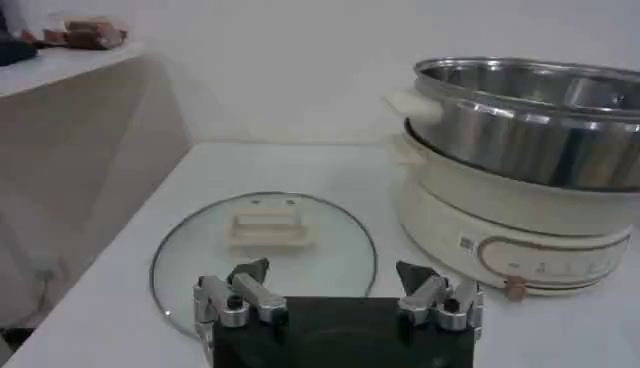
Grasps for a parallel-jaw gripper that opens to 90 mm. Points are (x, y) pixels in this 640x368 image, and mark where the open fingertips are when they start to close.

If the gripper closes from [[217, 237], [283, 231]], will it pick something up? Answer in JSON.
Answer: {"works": false, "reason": "finger_hits_object"}

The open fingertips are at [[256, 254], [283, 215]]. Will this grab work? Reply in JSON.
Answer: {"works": true}

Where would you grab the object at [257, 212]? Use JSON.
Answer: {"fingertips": [[281, 257], [305, 219]]}

